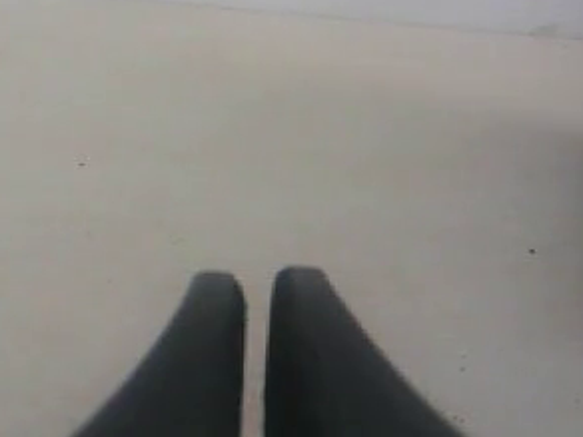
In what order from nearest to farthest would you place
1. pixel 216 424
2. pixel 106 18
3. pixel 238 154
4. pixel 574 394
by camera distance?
pixel 216 424, pixel 574 394, pixel 238 154, pixel 106 18

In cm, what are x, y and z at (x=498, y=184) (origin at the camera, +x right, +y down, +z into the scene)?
(11.2, -1.9, 53.7)

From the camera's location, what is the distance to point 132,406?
8.5cm

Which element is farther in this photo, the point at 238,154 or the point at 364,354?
the point at 238,154

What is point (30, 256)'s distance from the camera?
1.406ft

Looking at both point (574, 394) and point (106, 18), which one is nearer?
point (574, 394)

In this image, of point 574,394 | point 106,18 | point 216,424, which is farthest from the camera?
point 106,18

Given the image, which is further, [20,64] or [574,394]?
[20,64]

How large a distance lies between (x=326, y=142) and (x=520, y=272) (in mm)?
129

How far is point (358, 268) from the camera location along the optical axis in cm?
46.0

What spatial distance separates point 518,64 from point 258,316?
576 millimetres

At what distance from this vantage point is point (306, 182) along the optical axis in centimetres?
50.7

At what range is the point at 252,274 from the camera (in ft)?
1.455

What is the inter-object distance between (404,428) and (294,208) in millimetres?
405

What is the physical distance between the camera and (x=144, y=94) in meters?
0.551

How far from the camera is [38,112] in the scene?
519 millimetres

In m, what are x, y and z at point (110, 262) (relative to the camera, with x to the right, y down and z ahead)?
(-0.079, 0.019, 0.434)

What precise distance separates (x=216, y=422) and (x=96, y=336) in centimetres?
32.5

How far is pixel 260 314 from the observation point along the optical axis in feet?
0.391

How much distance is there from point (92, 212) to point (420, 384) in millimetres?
168

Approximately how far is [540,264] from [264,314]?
0.387m

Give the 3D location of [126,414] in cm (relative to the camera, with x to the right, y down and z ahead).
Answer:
(-1.4, 1.6, 8.3)

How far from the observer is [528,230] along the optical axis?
1.660 ft
